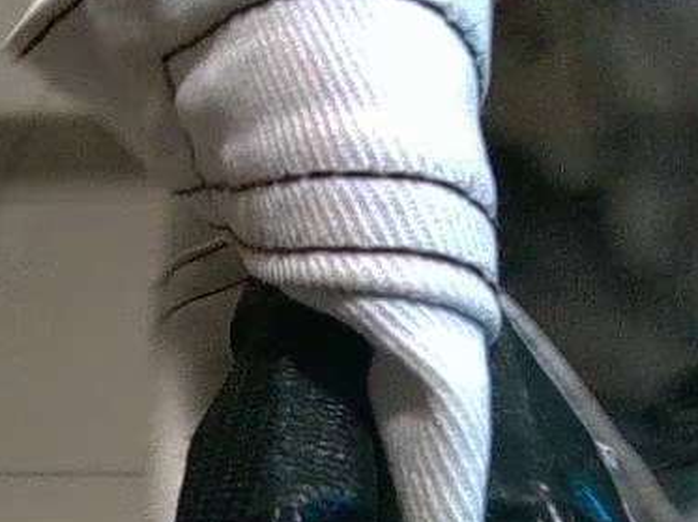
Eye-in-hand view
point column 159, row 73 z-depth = 77 millimeters
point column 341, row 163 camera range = 61 millimeters
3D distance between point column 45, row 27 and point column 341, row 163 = 45 millimeters
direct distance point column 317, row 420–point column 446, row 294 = 14 millimeters
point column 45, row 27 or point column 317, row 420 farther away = point column 45, row 27
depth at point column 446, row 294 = 62 millimeters
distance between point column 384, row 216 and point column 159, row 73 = 32 millimeters
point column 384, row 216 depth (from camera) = 61 millimeters
